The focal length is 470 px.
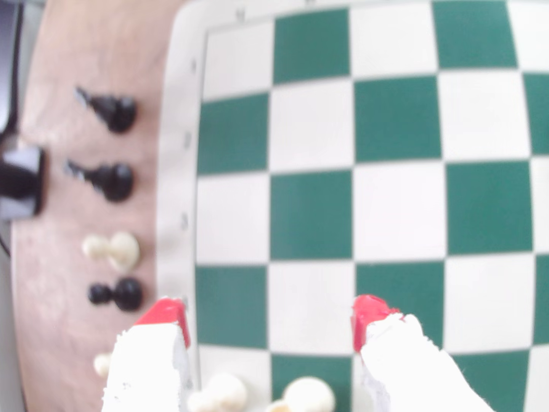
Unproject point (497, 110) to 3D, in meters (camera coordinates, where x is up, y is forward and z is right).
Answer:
(0.040, 0.171, 0.090)

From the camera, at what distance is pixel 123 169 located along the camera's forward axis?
9.14 inches

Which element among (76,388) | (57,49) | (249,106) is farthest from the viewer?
(57,49)

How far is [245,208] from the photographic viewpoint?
0.681 feet

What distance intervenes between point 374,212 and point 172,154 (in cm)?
10.2

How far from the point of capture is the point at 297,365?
19.1 cm

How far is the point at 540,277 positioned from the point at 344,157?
0.10 meters

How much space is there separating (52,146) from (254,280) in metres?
0.16

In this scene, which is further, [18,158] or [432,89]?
[18,158]

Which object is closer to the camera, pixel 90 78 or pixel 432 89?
pixel 432 89

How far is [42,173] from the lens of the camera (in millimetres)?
265

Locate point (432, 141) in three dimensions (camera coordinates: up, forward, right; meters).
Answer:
(0.026, 0.181, 0.063)

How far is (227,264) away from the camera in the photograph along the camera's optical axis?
20.8cm

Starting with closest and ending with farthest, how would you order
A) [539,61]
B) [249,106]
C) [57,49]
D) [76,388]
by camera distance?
[539,61] → [249,106] → [76,388] → [57,49]

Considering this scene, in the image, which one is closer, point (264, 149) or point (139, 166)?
point (264, 149)

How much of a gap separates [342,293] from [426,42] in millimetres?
114

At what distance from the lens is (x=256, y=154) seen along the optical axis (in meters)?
0.21

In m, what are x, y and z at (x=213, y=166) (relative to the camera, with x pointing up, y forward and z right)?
(0.018, 0.216, -0.028)

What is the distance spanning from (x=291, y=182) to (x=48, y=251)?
0.532 feet

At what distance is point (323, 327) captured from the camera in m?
0.19

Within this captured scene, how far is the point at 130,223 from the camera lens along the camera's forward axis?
23.2 centimetres

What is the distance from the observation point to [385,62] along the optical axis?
0.19 meters

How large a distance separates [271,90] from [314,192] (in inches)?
2.05
